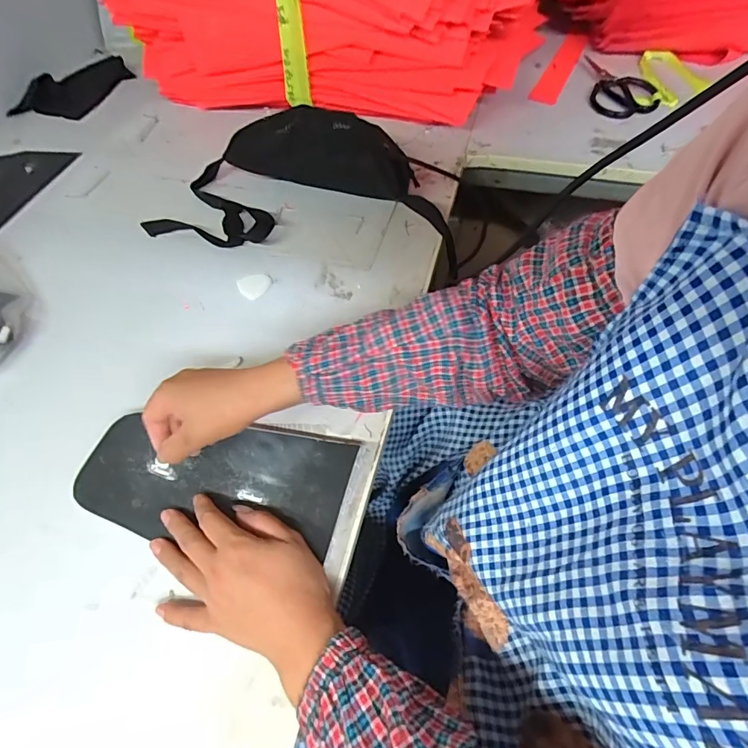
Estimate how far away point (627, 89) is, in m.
0.700
